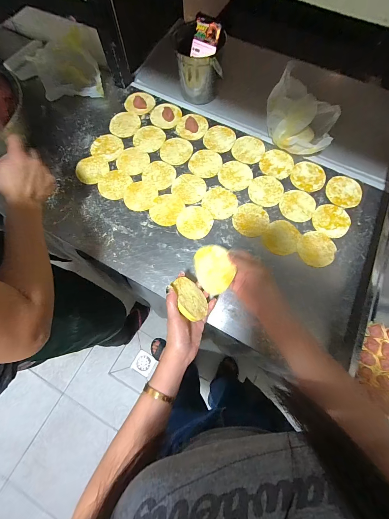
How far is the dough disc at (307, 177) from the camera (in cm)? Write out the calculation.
Endpoints: (289, 177), (326, 177)
Real size ≈ 9.1 cm
Apparent size = 326 - 289 = 37 px
Focal length ≈ 250 px
Depth = focal length · real size / apparent size = 250 · 9.1 / 37 = 61.5 cm
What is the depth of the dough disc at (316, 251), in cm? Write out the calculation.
Endpoints: (296, 249), (336, 249)
Real size ≈ 9.0 cm
Apparent size = 336 - 296 = 40 px
Depth = focal length · real size / apparent size = 250 · 9.0 / 40 = 56.2 cm
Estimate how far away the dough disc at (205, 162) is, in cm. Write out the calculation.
Endpoints: (188, 164), (222, 164)
Real size ≈ 8.9 cm
Apparent size = 222 - 188 = 34 px
Depth = focal length · real size / apparent size = 250 · 8.9 / 34 = 65.4 cm
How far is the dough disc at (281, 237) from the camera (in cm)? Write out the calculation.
Endpoints: (261, 236), (300, 236)
Real size ≈ 8.9 cm
Apparent size = 300 - 261 = 39 px
Depth = focal length · real size / apparent size = 250 · 8.9 / 39 = 57.1 cm
